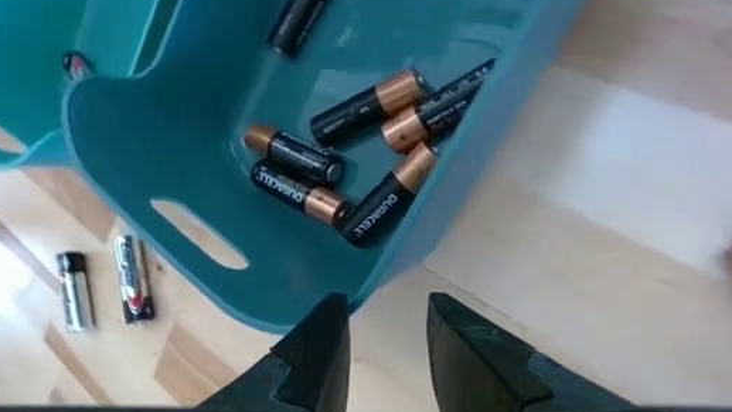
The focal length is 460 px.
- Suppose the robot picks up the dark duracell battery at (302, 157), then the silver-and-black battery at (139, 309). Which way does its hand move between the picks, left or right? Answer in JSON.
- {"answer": "left"}
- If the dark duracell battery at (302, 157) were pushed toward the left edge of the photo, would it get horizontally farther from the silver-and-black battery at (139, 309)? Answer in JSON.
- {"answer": "no"}
